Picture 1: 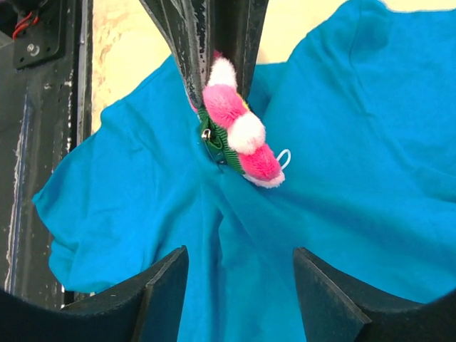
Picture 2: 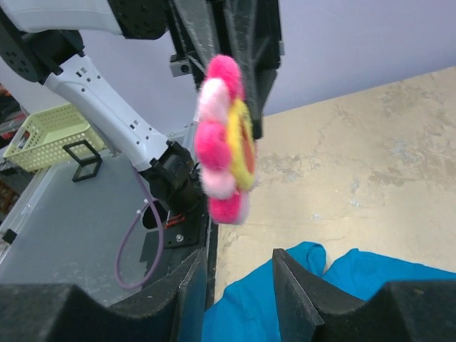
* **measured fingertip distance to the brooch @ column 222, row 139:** 6.3 cm
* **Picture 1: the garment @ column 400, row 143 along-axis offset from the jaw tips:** 9.6 cm
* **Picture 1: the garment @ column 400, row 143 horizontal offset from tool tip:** 11.7 cm right
